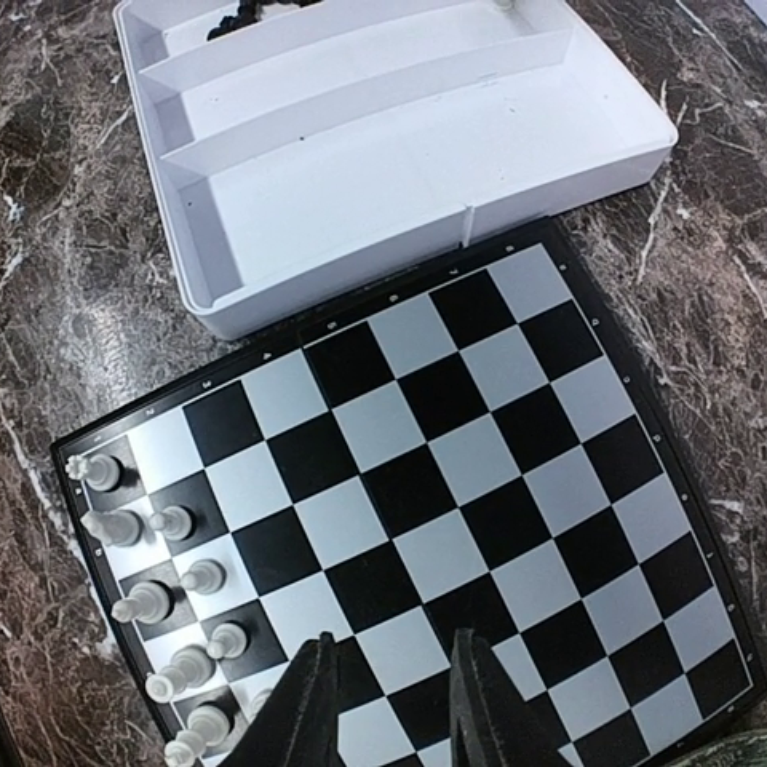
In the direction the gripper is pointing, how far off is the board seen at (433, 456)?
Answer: 13.9 cm
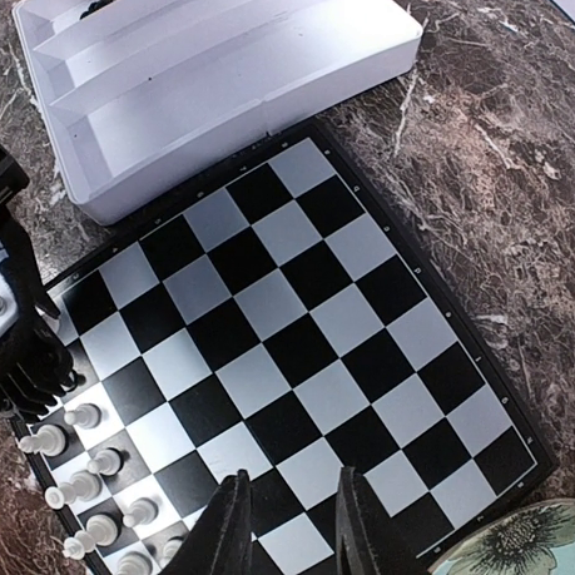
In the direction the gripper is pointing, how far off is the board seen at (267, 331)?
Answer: 14.2 cm
